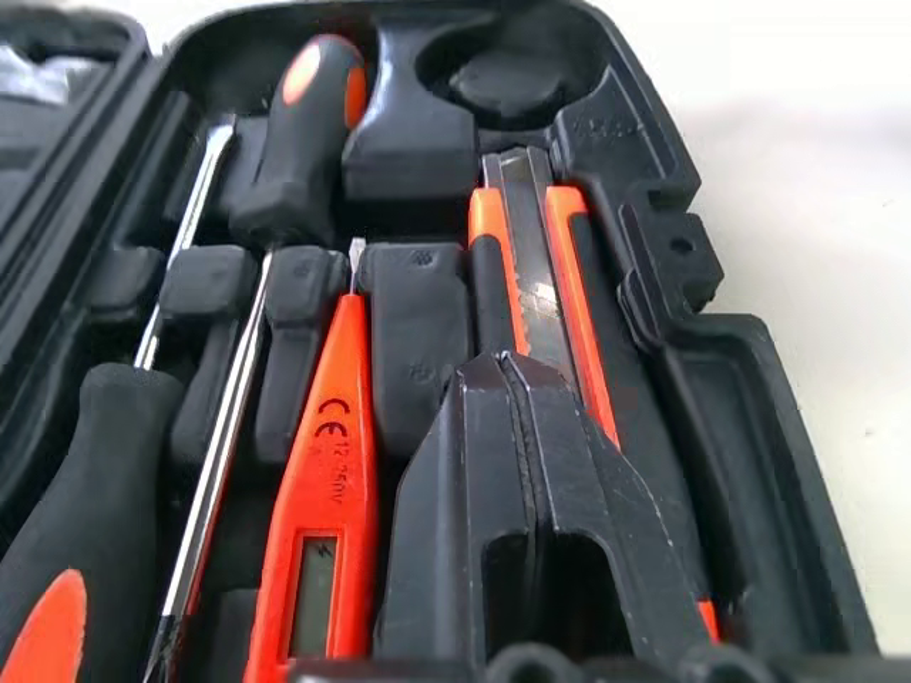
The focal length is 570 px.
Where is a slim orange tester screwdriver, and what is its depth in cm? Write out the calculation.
Position in the image: (330, 485)
Edge pixels: (280, 484), (377, 501)
Span in the image = √((377 − 280)² + (501 − 484)²) = 98 px
True span ≈ 1.7 cm
Distance from the camera = focal length × true span / span in the image = 570 × 1.7 / 98 = 9.9 cm
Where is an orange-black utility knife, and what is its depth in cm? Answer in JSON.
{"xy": [534, 272], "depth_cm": 12.3}
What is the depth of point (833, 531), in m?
0.083
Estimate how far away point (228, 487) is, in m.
0.101
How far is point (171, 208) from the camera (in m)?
0.142
